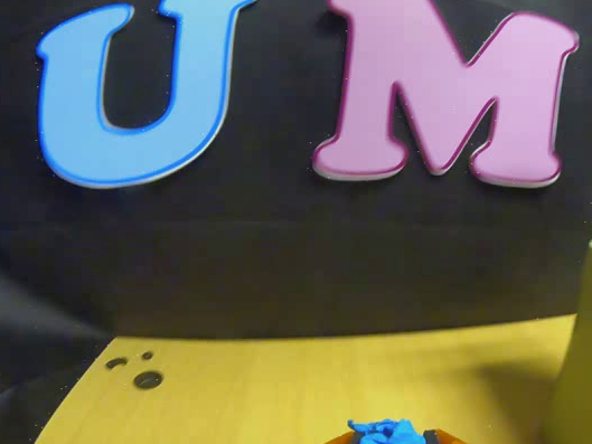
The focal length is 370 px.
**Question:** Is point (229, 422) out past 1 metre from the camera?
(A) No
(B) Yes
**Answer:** A

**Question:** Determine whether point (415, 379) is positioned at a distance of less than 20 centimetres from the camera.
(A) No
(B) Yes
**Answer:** A

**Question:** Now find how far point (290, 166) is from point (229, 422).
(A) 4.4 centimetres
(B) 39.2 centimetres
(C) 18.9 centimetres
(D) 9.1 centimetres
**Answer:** B

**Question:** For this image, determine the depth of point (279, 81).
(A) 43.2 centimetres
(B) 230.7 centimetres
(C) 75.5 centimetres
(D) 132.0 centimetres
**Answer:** A

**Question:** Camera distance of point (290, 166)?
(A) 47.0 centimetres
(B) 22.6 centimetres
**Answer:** A

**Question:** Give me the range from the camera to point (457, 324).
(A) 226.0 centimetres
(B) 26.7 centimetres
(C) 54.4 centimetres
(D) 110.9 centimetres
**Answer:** C

